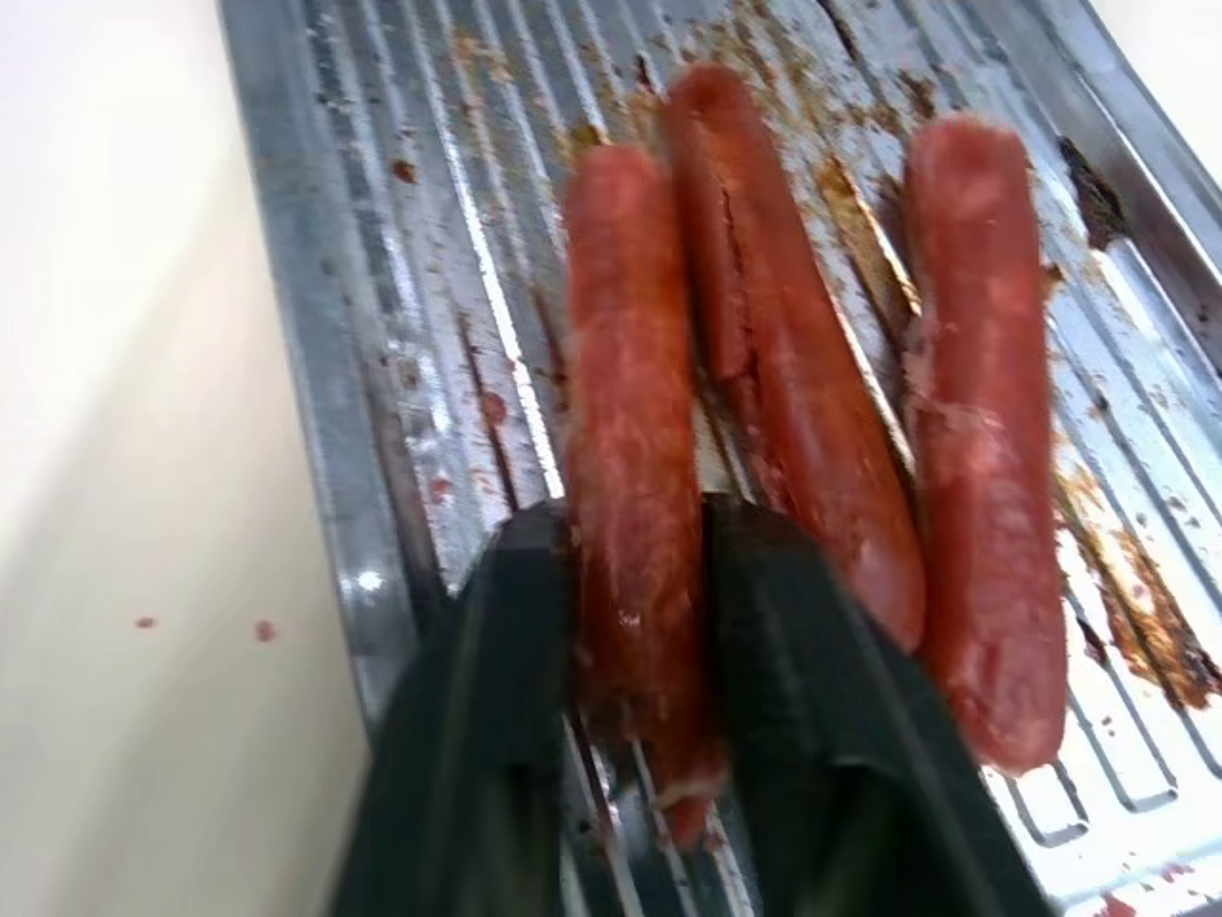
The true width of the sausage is 0.6 inches.
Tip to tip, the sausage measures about 3.4 inches.
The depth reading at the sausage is 3.5 inches.
